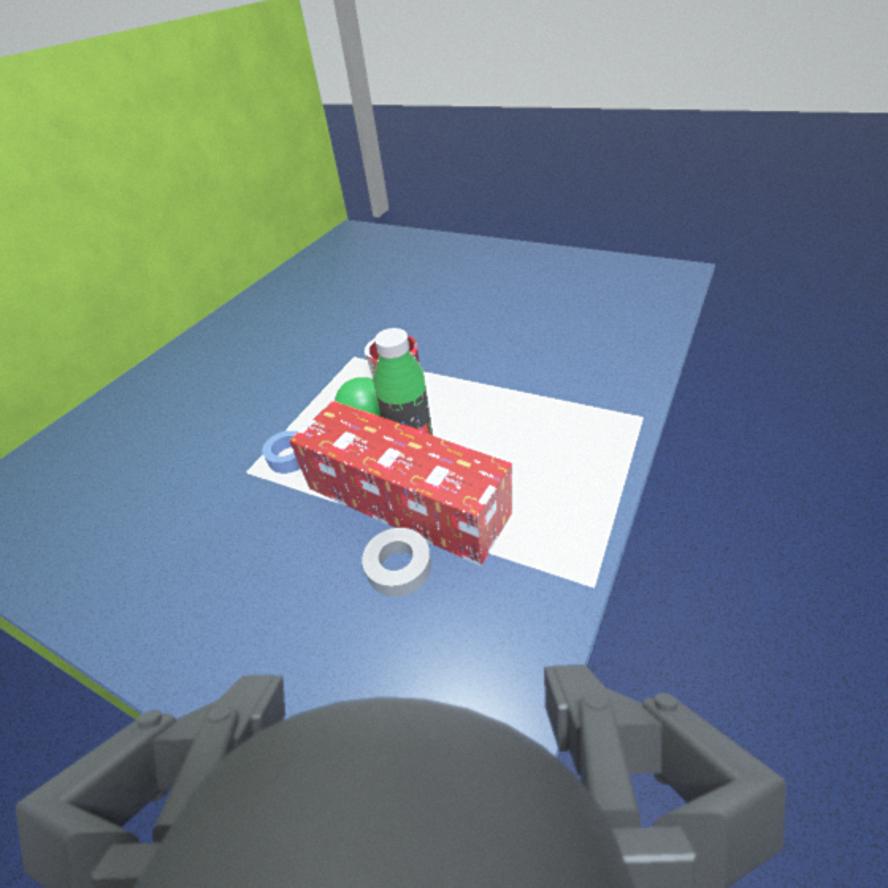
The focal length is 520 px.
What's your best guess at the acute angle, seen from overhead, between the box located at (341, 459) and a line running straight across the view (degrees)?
31 degrees
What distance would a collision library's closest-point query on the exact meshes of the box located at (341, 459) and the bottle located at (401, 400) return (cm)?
0.8 cm
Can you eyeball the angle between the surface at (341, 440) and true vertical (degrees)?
90 degrees
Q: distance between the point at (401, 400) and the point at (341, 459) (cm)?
8.2 cm
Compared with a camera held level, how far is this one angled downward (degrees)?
44 degrees
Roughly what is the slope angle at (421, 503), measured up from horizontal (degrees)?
89 degrees
